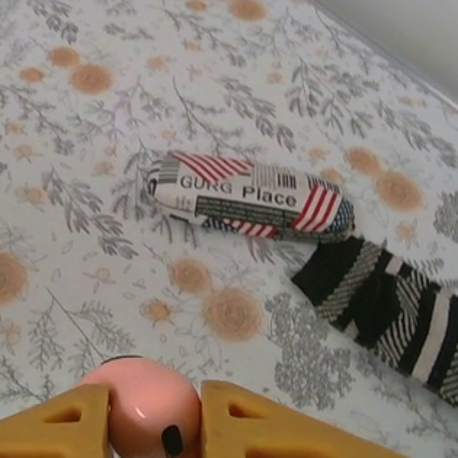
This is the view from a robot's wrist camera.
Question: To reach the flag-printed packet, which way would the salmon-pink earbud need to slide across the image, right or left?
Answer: right

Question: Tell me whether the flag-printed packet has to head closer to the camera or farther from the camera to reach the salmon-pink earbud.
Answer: closer

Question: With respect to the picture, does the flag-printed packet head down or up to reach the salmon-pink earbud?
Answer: down

